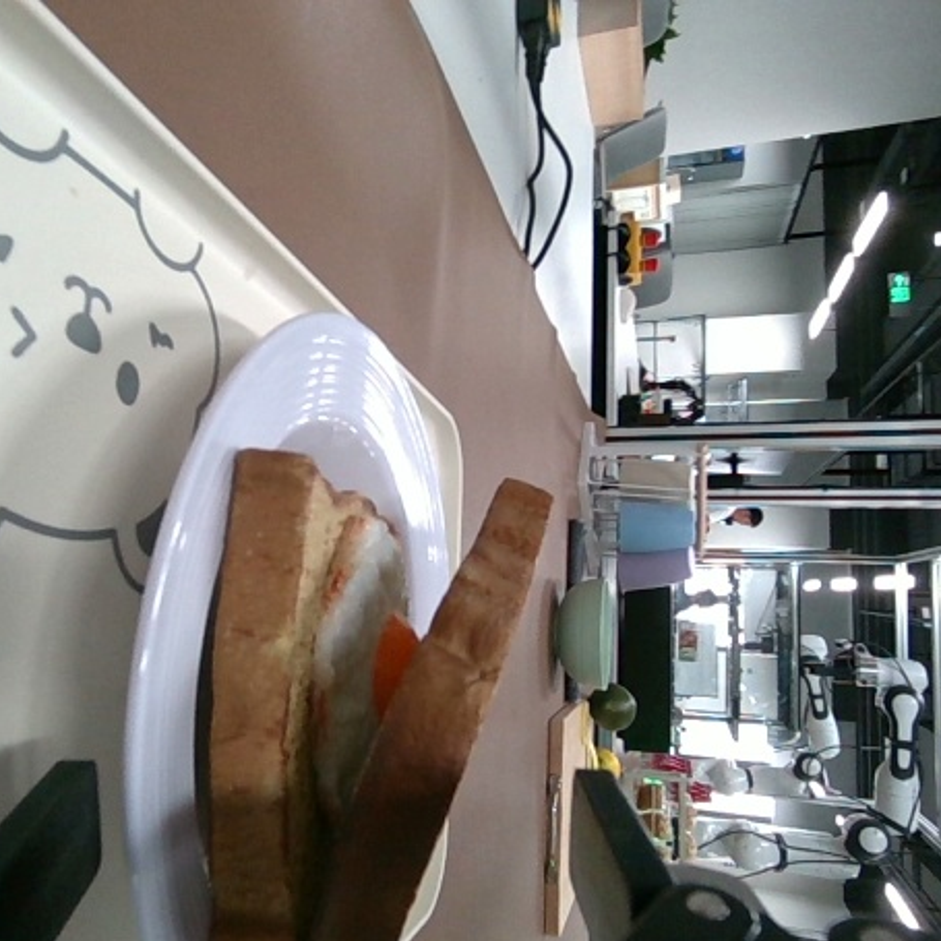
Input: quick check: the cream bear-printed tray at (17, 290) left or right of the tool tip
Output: left
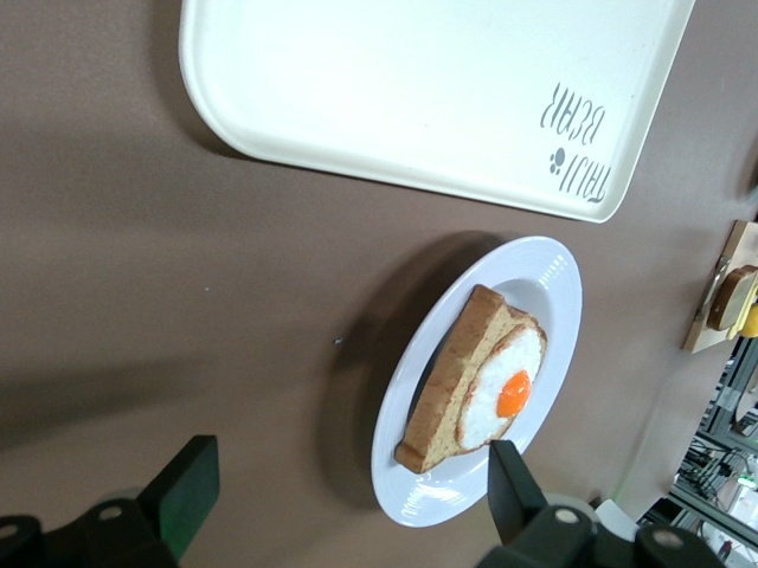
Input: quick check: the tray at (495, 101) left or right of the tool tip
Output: right
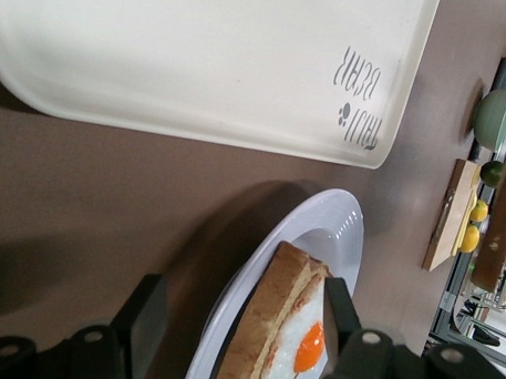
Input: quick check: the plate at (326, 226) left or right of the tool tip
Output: right
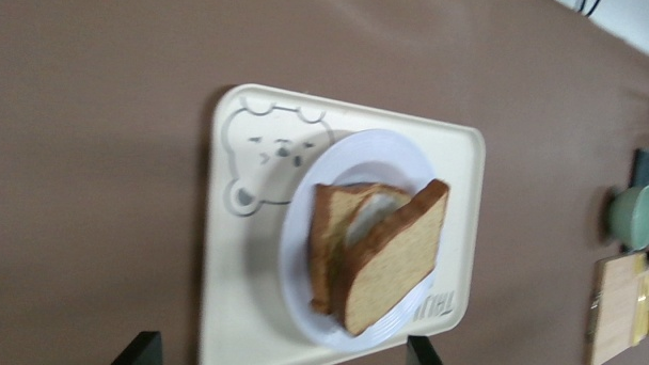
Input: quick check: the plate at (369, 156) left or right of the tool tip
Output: right
